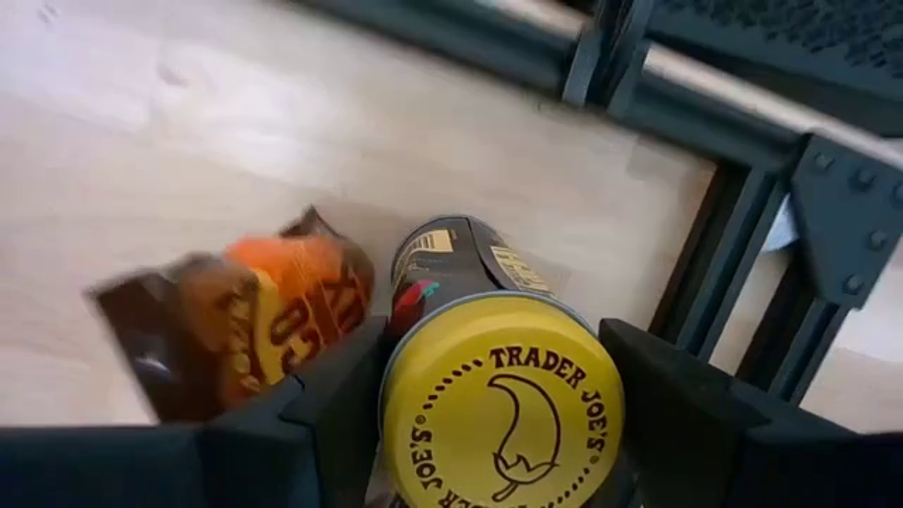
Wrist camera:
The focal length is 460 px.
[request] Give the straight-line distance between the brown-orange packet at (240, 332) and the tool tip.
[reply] 56 mm
